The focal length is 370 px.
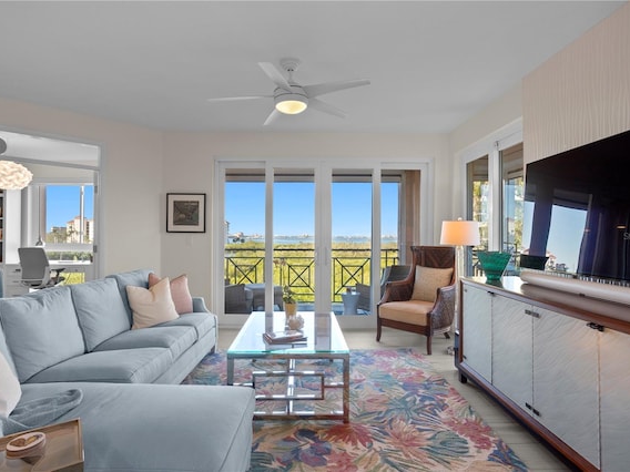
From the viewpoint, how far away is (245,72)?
3.02 m

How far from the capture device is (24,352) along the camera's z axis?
2.02 meters

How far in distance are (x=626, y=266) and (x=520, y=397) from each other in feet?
3.16

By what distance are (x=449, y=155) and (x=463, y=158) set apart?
0.31m

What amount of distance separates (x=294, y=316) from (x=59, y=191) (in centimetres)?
459

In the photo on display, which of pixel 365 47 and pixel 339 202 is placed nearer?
pixel 365 47

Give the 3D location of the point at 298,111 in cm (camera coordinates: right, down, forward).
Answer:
(-12, -95, 280)

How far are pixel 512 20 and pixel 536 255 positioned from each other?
1.52m

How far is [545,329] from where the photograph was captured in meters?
2.03

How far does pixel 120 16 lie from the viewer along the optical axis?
2.25 meters

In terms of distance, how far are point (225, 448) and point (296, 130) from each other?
402 centimetres

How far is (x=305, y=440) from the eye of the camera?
2163mm

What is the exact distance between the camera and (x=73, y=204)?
5.58 metres

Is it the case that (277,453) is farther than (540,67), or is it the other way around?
(540,67)

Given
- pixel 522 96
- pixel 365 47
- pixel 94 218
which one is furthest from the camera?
pixel 94 218

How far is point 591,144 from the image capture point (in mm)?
2080

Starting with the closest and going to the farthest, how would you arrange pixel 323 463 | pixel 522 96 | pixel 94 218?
1. pixel 323 463
2. pixel 522 96
3. pixel 94 218

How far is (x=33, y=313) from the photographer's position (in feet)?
7.09

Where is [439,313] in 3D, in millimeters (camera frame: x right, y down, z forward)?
(1314, 813, 3904)

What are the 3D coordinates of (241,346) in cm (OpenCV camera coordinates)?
(-50, 75, 250)

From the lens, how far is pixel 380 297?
16.2ft

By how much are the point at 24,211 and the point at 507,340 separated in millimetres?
6438

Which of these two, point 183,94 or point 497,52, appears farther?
point 183,94
